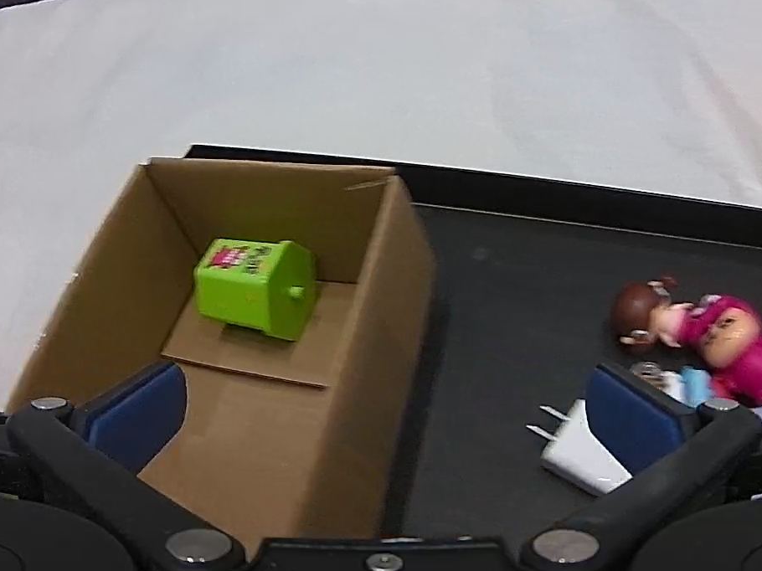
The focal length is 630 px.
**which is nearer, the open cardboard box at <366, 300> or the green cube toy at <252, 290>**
open cardboard box

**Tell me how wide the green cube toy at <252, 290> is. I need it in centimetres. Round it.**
5

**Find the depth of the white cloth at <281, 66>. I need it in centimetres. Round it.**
54

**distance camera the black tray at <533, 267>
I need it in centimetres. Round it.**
36

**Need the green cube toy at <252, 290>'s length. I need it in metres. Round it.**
0.07

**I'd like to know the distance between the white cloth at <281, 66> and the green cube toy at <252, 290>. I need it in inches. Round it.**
11

